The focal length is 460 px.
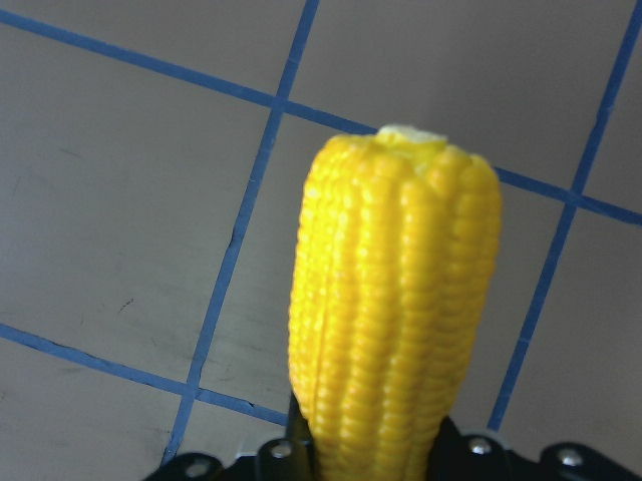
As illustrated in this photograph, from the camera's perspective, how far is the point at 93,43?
1.173 feet

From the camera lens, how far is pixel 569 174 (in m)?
0.36

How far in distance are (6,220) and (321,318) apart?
0.36 m

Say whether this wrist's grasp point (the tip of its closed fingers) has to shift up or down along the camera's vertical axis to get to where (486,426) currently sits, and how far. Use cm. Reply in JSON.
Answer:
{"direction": "down", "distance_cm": 9.1}

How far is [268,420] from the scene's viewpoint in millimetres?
374

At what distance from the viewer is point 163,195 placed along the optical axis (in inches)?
14.36

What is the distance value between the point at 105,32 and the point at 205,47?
78 mm

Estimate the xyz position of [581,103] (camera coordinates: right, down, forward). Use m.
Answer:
(0.196, -0.104, 0.355)

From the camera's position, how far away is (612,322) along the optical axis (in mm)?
365

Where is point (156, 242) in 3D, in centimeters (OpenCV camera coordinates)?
(-13.3, 0.2, 36.7)

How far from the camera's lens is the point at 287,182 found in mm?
362

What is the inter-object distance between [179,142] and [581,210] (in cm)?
31.7

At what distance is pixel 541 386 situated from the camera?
1.210 feet

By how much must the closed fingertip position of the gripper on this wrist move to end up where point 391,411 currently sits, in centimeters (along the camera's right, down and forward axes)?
(0.3, -1.9, -5.4)

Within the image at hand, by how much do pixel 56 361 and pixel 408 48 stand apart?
1.224 ft

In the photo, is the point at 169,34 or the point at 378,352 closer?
the point at 378,352

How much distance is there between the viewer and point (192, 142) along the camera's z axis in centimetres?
36.2

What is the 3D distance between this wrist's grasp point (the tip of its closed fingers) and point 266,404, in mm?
233

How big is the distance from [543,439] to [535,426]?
13 millimetres

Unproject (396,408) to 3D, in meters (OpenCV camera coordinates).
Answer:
(0.016, 0.039, 0.107)

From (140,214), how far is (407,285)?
12.42 inches

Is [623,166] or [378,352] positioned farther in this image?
[623,166]

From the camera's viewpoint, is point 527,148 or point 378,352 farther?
point 527,148

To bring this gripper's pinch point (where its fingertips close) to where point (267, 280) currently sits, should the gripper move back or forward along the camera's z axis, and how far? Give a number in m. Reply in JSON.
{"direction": "forward", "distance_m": 0.207}

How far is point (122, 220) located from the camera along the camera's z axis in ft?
1.20
